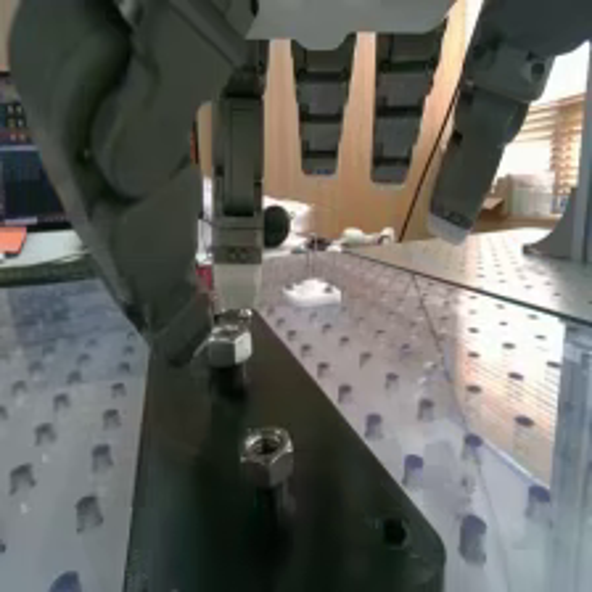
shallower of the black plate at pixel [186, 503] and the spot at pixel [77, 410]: the black plate at pixel [186, 503]
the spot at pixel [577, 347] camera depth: 188 millimeters
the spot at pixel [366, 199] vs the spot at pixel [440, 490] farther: the spot at pixel [366, 199]
